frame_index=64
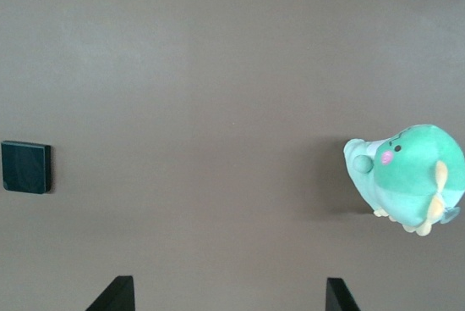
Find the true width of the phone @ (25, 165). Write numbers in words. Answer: eight centimetres
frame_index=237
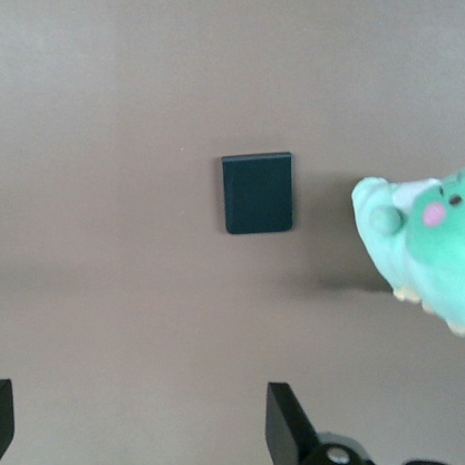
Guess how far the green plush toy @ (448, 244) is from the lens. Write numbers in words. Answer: thirty centimetres
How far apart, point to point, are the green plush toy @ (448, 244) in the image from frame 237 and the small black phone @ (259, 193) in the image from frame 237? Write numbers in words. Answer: nineteen centimetres
